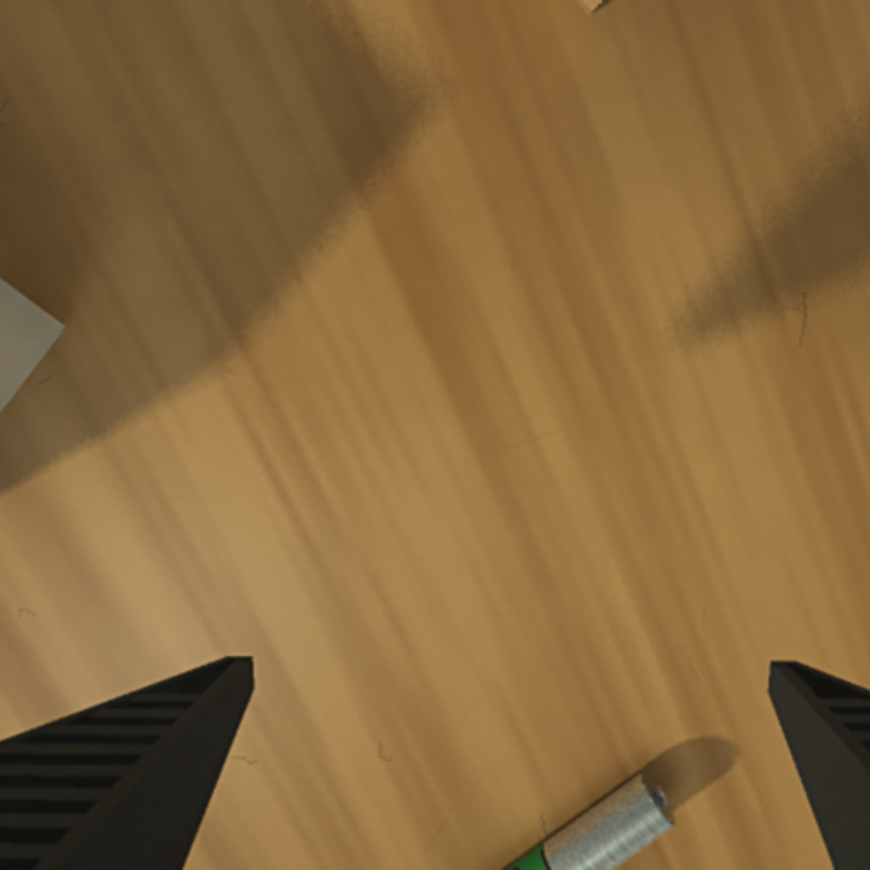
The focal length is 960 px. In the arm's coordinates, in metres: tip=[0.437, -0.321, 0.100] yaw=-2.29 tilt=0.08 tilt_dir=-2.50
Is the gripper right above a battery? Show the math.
Battery: at (608, 831)
Spot straight below the gripper: (490, 536)
Gap right in the image ≈ 0.021 m
Gap up in the image ≈ -0.051 m
Image right, in the arm's axes = (cos(yaw), sin(yaw)) = (cos(-2.29), sin(-2.29)) = (-0.659, -0.752)
Image up, in the arm's axes = (-sin(yaw), cos(yaw)) = (0.752, -0.659)
Move = gap right × image right + gap up × image up = 0.021 × (-0.659, -0.752) + (-0.051) × (0.752, -0.659) = (-0.052, 0.018) m
Target = tip + move = (0.437, -0.321) + (-0.052, 0.018) = (0.385, -0.303) m
Distance to move = √((-0.052)² + 0.018²) = 0.055 m
Lined up (within 0.02 m)? 0.055 ≥ 0.02, so no
